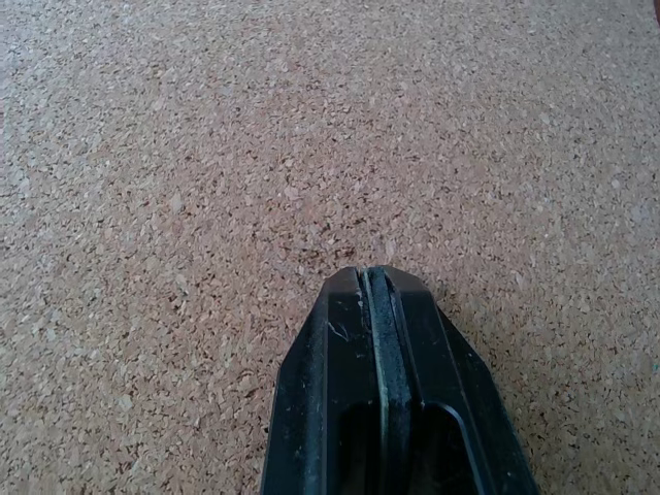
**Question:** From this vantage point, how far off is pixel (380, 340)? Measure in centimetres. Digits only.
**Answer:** 7.0

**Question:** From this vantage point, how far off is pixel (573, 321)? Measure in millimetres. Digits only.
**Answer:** 105

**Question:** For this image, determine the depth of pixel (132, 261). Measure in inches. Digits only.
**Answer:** 4.3

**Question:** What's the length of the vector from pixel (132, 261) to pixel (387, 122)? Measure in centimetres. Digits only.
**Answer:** 8.7

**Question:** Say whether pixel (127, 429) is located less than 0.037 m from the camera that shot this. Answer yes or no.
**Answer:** No

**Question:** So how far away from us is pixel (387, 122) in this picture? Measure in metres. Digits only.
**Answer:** 0.131

